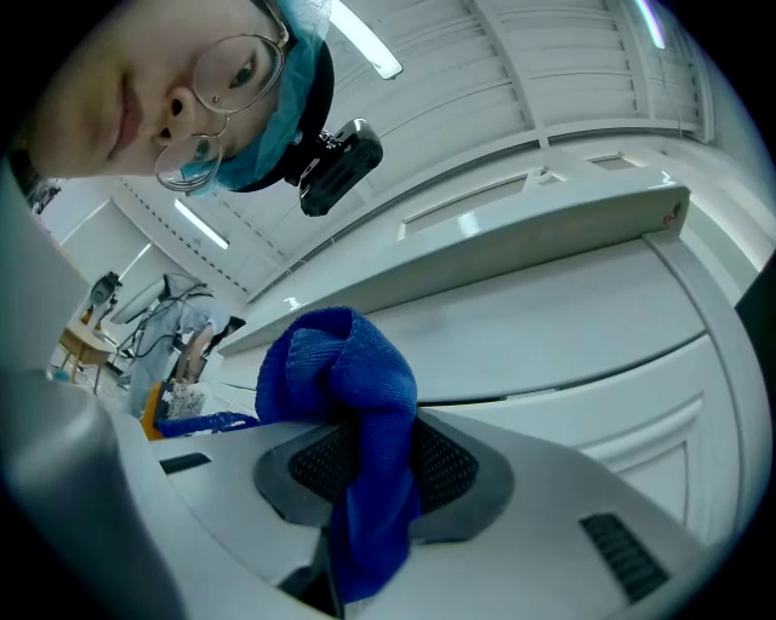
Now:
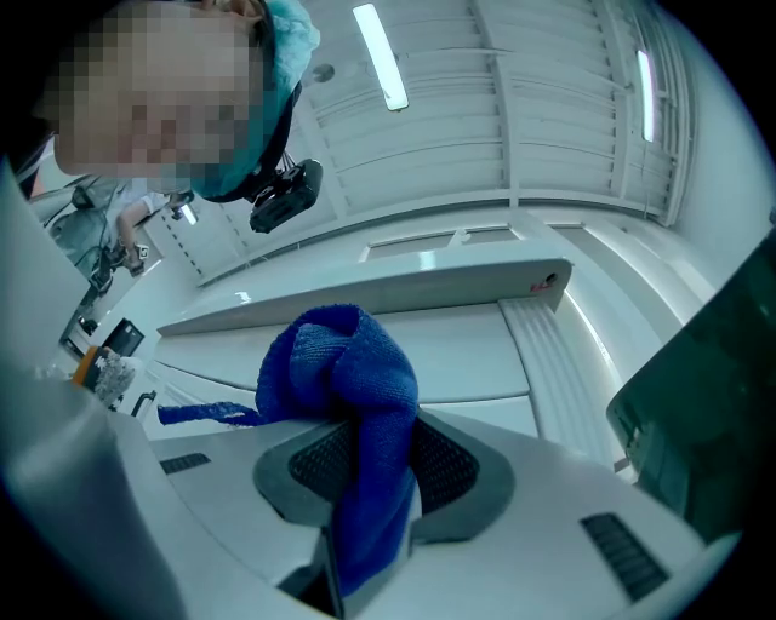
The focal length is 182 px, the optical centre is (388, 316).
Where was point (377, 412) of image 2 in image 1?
on the gripper
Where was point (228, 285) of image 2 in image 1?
[275, 295]
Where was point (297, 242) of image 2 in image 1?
[331, 237]
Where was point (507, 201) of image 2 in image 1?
[536, 143]
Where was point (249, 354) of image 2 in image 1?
hidden
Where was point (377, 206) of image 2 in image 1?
[402, 180]
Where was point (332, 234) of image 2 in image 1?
[363, 220]
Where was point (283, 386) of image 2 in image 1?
on the gripper
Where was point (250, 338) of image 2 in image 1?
hidden
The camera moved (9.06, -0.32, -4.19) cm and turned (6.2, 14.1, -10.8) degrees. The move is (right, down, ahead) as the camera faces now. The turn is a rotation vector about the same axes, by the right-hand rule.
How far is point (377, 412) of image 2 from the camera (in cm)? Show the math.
In image 1: it moves with the camera, so can't triangulate
Depth ≈ 8.0 cm
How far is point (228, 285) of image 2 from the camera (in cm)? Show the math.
In image 1: (275, 295)
Lens distortion: too large to triangulate
Depth ≈ 214.2 cm
